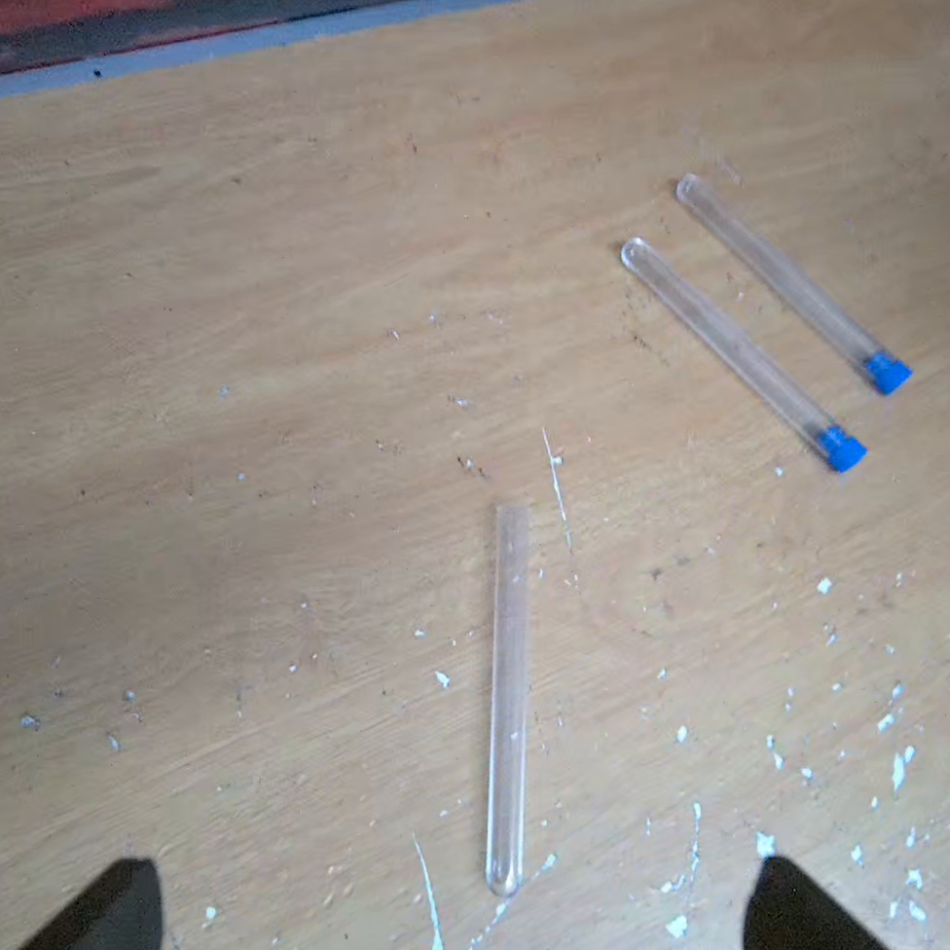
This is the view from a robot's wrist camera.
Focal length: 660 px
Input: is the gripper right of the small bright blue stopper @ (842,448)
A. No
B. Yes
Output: A
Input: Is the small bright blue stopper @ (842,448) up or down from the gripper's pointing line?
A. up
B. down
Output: B
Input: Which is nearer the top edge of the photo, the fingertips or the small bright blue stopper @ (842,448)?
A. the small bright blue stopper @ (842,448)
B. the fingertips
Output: A
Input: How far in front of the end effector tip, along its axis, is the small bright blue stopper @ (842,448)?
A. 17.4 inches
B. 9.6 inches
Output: B
